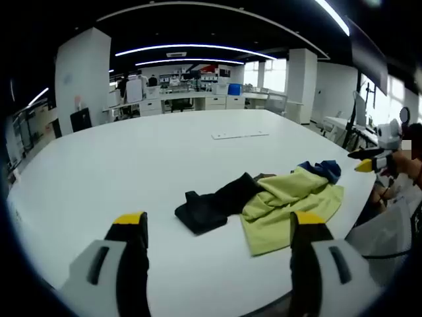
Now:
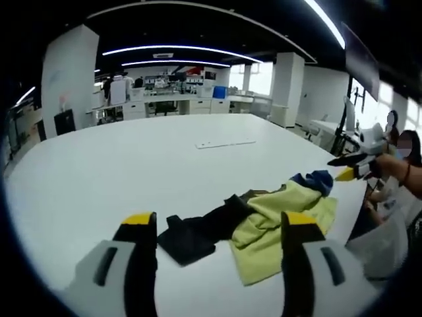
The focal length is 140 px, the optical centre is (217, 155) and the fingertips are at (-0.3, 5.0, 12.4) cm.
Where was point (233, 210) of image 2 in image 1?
[244, 187]
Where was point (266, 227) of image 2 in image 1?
[274, 205]
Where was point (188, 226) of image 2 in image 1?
[203, 201]
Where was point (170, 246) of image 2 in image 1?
[186, 218]
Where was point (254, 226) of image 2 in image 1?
[263, 202]
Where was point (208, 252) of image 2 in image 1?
[220, 224]
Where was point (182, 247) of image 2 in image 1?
[197, 219]
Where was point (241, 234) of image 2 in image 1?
[251, 208]
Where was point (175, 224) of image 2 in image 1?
[192, 199]
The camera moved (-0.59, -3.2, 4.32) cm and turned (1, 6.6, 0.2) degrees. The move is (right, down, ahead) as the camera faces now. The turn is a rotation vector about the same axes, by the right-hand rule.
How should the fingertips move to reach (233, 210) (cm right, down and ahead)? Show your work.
Same point in image 1: (244, 187)
Lens distortion: too large to triangulate
Depth by eye ~ 24.0 cm
Right of the camera ~ 3.0 cm
Down from the camera ~ 9.9 cm
From the fingertips = (right, down, depth) - fingertips = (3.0, 9.9, 24.0) - (-0.3, 5.0, 12.4) = (3.3, 4.9, 11.6) cm
Between the fingers? no
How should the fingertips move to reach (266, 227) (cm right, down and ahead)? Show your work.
Same point in image 1: (274, 205)
Lens distortion: too large to triangulate
Depth by eye ~ 24.3 cm
Right of the camera ~ 9.8 cm
Down from the camera ~ 14.4 cm
From the fingertips = (right, down, depth) - fingertips = (9.8, 14.4, 24.3) - (-0.3, 5.0, 12.4) = (10.1, 9.4, 11.9) cm
Between the fingers? no
